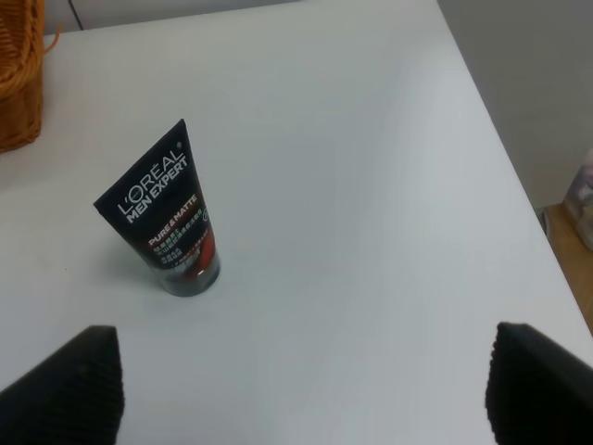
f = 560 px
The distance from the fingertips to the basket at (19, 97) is 18 inches.
